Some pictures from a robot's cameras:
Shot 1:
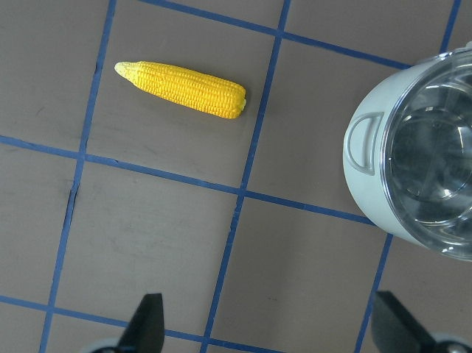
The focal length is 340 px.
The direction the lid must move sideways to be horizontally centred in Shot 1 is left.
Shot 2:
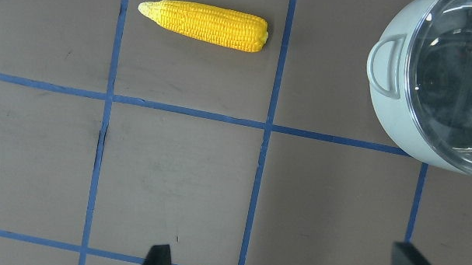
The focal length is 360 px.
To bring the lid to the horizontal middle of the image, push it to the left.
